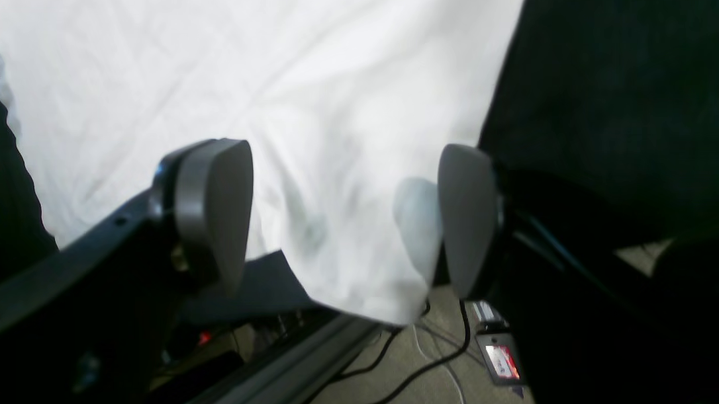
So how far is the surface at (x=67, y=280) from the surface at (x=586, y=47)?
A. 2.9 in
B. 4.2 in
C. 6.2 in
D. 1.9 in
C
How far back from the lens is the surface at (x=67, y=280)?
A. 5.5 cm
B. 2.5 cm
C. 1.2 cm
A
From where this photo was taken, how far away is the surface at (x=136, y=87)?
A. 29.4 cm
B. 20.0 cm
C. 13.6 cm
A
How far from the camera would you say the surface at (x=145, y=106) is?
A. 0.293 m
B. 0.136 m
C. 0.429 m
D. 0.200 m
A
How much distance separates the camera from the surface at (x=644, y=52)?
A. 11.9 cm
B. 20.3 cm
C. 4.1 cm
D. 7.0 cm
A
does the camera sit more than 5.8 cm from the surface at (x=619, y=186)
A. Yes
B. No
A
